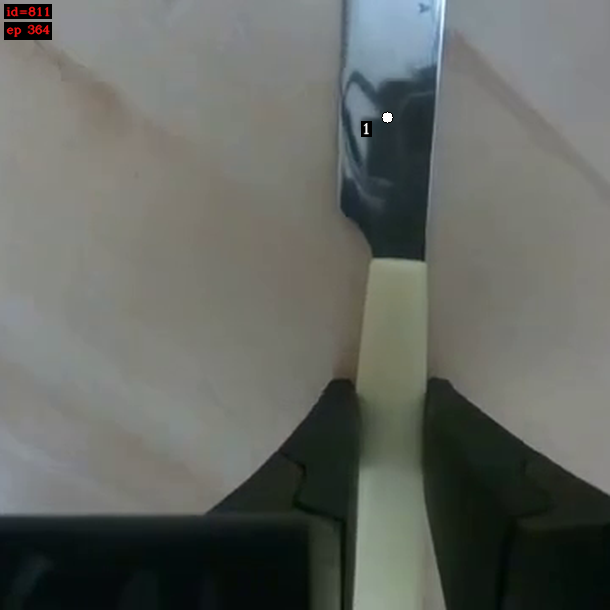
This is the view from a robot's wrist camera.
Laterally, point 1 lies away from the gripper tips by 3 mm left.
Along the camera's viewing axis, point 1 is 83 mm out.
